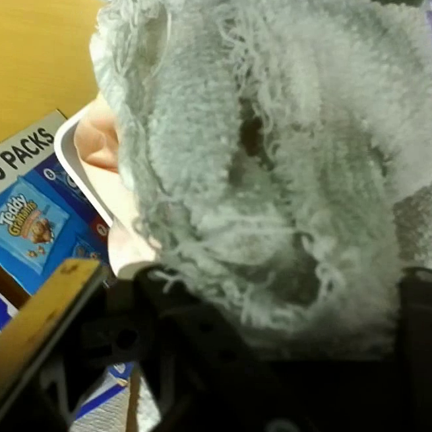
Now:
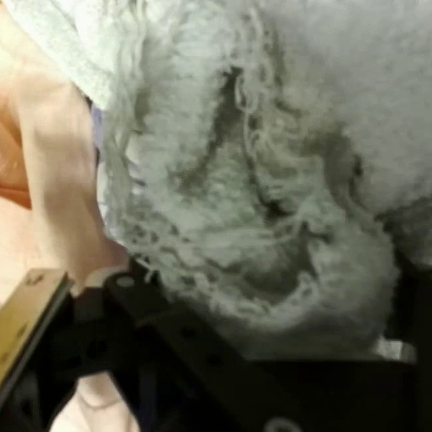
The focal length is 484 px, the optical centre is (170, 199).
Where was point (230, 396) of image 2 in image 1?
on the gripper
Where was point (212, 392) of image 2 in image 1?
on the gripper
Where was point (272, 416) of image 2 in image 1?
on the gripper
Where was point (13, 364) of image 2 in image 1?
on the gripper
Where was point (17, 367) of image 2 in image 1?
on the gripper
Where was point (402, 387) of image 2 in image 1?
on the gripper
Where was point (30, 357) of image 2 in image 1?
on the gripper
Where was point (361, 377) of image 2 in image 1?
on the gripper
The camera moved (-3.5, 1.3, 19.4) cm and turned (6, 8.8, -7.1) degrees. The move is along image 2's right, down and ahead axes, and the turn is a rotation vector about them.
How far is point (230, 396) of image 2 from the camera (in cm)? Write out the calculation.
In image 1: it moves with the camera, so can't triangulate
Estimated depth ≈ 7.4 cm
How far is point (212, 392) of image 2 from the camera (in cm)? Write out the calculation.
In image 1: it moves with the camera, so can't triangulate
Estimated depth ≈ 7.6 cm
